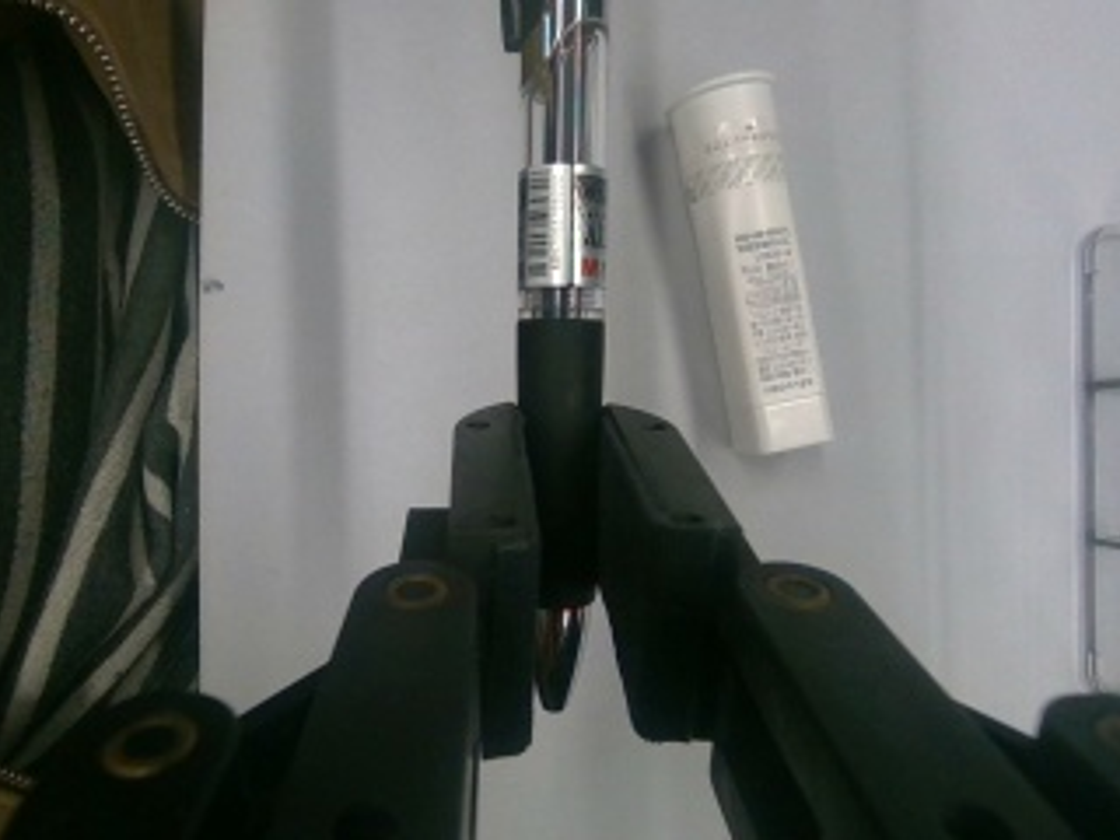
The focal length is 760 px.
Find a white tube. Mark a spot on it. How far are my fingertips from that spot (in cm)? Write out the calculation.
Where the fingertips would meet: pixel (536, 464), depth ≈ 11.2 cm
White tube: pixel (726, 131), depth ≈ 17.5 cm
Forward = object depth - fingertip depth = 17.5 - 11.2 = 6.3 cm
Right of the fingertips ≈ 4.9 cm
Down from the fingertips ≈ -7.3 cm
Total distance = √(forward² + right² + down²) = √(6.3² + 4.9² + (-7.3)²) = 10.8 cm
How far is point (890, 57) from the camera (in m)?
0.202
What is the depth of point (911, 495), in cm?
20.1
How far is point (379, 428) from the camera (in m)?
0.195
